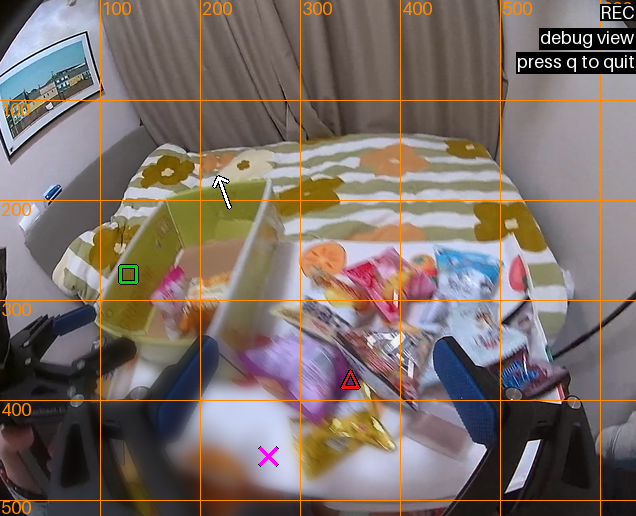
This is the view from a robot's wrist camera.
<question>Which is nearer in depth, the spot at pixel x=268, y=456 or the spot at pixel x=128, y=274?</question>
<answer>the spot at pixel x=268, y=456</answer>
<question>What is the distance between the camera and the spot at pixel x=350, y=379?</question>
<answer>24.3 centimetres</answer>
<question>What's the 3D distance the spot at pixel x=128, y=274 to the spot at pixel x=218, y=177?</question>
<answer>80.0 centimetres</answer>
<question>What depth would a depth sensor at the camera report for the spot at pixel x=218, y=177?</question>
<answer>104.4 centimetres</answer>
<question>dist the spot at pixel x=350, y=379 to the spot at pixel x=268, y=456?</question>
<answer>14.1 centimetres</answer>
